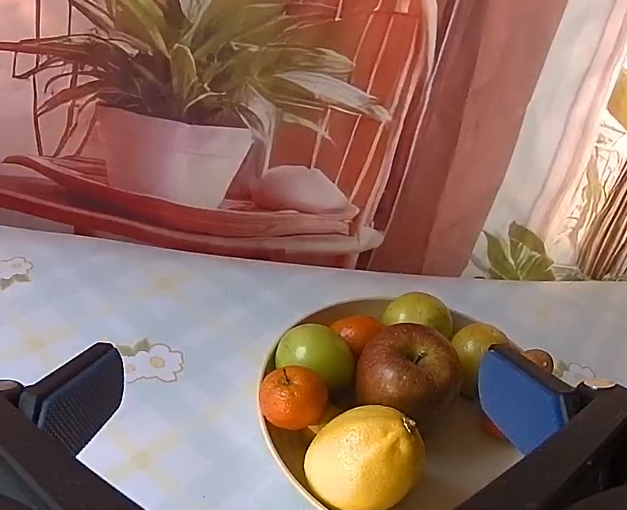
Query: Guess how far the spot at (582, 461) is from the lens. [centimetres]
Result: Around 7.4 centimetres.
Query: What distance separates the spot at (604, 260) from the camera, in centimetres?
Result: 66.0 centimetres from the camera.
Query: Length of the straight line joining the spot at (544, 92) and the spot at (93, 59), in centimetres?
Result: They're about 41.5 centimetres apart.
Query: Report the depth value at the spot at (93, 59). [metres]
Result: 0.456 metres or so.
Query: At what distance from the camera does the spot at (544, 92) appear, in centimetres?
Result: It's 52.5 centimetres away.
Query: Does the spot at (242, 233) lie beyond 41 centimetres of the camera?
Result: yes
